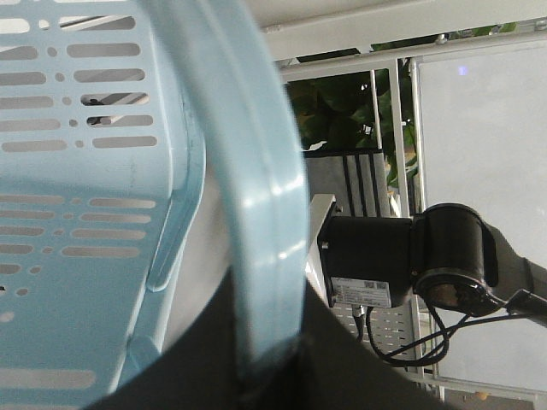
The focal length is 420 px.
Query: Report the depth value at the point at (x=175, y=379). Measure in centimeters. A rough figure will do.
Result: 7cm.
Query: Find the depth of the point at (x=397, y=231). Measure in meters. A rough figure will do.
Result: 0.42m.
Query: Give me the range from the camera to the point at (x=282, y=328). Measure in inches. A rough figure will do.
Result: 3in.
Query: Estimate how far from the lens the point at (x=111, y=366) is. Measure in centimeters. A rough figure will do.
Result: 20cm.
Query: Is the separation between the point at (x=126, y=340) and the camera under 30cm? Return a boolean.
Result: True
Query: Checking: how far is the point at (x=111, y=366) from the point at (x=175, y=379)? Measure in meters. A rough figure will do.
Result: 0.16m.
